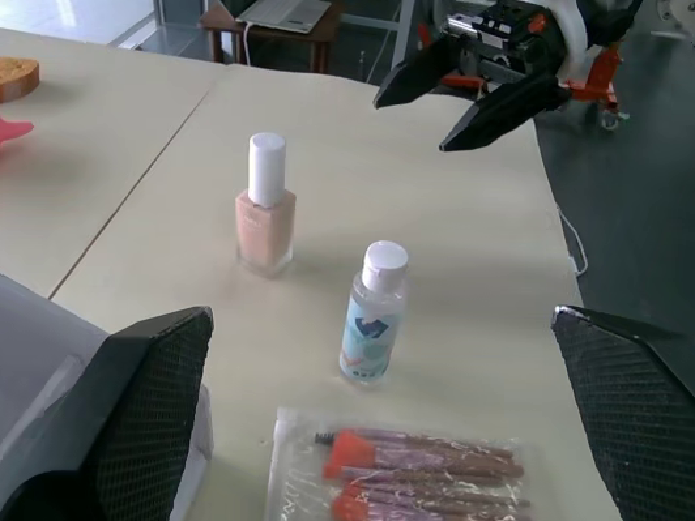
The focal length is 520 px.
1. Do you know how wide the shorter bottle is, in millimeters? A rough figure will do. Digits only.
33
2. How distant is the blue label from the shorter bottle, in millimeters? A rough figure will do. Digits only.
21
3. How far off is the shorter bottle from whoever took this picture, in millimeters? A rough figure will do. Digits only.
288
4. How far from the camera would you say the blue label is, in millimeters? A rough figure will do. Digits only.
302
